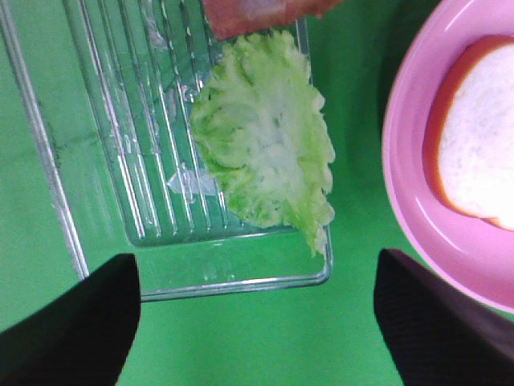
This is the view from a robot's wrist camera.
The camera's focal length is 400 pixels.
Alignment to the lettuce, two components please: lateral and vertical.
right: 0.4 centimeters, then up: 1.9 centimeters
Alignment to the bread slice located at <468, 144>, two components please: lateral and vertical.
right: 10.8 centimeters, then up: 1.6 centimeters
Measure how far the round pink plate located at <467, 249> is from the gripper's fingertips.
15.8 centimeters
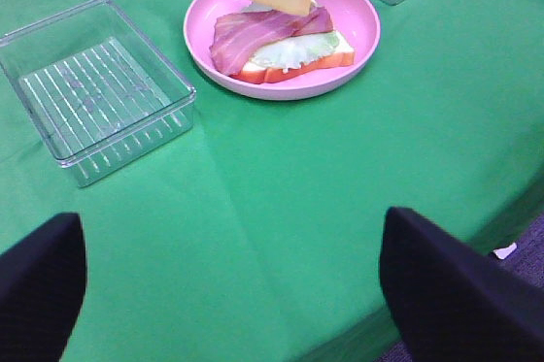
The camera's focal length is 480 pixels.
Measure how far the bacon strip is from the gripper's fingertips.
40.4 centimeters
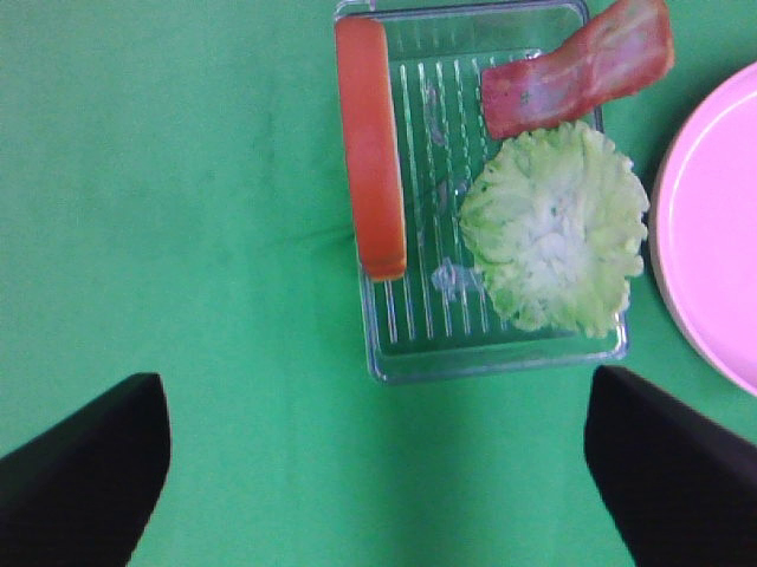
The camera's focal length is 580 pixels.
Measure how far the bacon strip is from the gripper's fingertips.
23.8 centimeters
